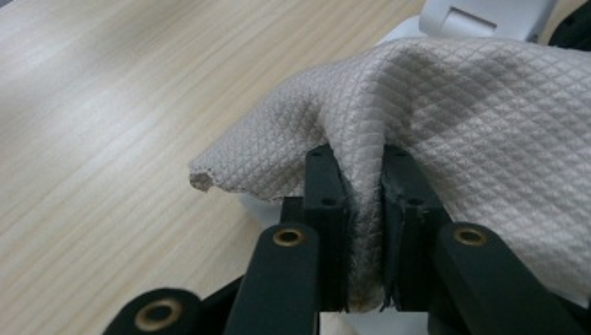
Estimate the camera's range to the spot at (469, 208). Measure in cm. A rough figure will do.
9 centimeters.
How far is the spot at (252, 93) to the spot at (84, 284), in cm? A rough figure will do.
11 centimeters.
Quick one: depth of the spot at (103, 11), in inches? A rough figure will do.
11 inches.
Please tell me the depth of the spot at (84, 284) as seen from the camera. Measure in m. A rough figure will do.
0.16 meters.
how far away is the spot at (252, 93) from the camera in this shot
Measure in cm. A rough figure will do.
20 centimeters.
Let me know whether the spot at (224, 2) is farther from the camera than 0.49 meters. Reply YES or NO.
NO.
